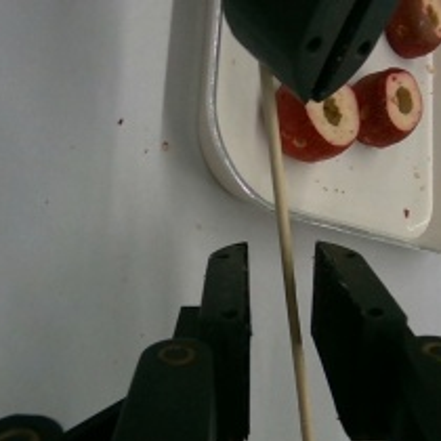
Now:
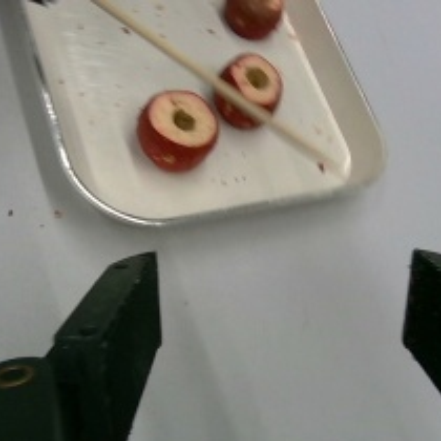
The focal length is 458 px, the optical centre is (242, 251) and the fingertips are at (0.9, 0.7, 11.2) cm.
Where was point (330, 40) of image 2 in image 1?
out of view
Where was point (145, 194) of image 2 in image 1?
[256, 164]
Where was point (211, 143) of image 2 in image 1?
[345, 147]
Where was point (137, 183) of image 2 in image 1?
[252, 149]
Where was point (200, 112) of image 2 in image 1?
[349, 110]
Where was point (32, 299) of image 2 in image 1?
[109, 228]
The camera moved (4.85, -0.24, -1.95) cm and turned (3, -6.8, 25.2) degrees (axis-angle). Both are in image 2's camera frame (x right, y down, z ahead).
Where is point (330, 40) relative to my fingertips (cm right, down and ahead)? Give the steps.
Match in image 1: out of view, so can't triangulate
Estimated depth ~ 23.6 cm
Right of the camera = (x - centre x) * depth / focal length = (330 - 242) * 23.6 / 458 = 4.5 cm
Down from the camera = (y - centre y) * depth / focal length = (40 - 251) * 23.6 / 458 = -10.9 cm
Offset = (right, down, depth) - fingertips = (4.5, -10.9, 23.6) - (0.9, 0.7, 11.2) = (3.6, -11.6, 12.4) cm
Between the fingers? no
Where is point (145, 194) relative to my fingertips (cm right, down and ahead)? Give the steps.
Match in image 1: (256, 164)
Lens distortion: small
Without the rotation = (256, 164) rotated by (-3, 6.8, -25.2) degrees = (275, 178)
Parallax in x = 275 - 145 = 130 px
Pixels from centre = 275 - 242 = 33 px
Depth = (focal length * move right - pixels from centre * move ahead) / parallax = (458 * 4.85 - 33 * (-1.95)) / 130 = (2221.3 - (-64.35)) / 130 = 2285.65 / 130 = 17.6 cm
Right of the camera = (x - centre x) * depth / focal length = (145 - 242) * 17.6 / 458 = -3.7 cm
Down from the camera = (y - centre y) * depth / focal length = (194 - 251) * 17.6 / 458 = -2.2 cm
Offset = (right, down, depth) - fingertips = (-3.7, -2.2, 17.6) - (0.9, 0.7, 11.2) = (-4.6, -2.9, 6.4) cm
Between the fingers? no
